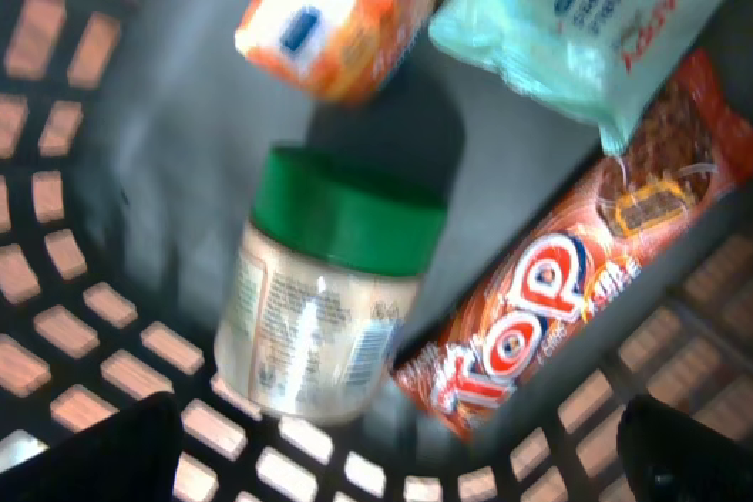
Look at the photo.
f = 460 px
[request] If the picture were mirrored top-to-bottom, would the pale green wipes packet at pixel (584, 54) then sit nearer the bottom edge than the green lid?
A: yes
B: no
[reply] A
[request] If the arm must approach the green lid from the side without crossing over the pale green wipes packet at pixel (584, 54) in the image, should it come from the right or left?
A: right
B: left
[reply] B
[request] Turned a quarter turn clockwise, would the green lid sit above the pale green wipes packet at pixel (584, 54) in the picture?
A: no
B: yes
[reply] B
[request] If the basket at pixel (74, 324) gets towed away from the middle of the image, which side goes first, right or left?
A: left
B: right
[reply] A
